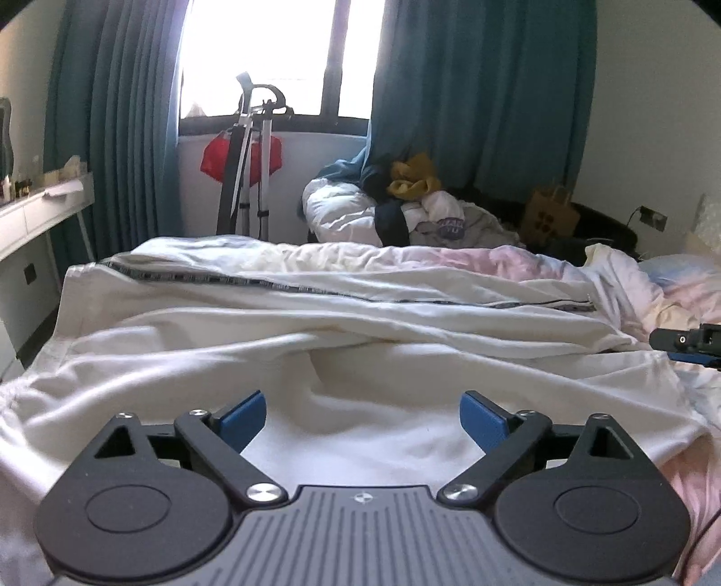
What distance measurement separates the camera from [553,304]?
0.66m

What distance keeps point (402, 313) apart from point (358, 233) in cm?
76.9

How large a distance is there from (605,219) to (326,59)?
1.82m

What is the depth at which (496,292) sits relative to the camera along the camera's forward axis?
2.199 ft

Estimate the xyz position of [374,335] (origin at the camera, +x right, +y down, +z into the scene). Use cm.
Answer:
(1.5, 2.5, 43.8)

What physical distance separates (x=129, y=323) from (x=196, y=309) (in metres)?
0.10

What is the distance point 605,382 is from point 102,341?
73.8 cm

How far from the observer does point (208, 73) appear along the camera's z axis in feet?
4.40

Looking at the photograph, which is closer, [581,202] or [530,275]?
[530,275]

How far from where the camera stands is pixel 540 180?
181.9cm

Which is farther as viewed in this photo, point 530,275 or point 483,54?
point 483,54

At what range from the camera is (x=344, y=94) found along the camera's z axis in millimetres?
1591

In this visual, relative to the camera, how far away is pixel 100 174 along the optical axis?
123.2 cm

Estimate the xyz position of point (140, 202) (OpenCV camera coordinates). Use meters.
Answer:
(-1.135, -0.574, 1.382)

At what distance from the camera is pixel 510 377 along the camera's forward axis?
42.3 cm

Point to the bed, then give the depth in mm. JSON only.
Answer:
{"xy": [509, 264], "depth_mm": 764}

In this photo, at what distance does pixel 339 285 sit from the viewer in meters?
0.58
